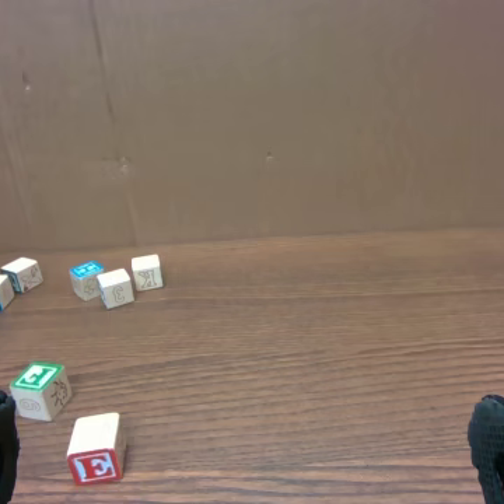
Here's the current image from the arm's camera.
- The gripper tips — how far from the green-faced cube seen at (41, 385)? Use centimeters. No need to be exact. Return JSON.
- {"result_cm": 30}
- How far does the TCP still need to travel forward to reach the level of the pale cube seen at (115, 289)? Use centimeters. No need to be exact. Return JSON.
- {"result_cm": 35}
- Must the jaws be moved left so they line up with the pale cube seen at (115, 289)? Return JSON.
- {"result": true}
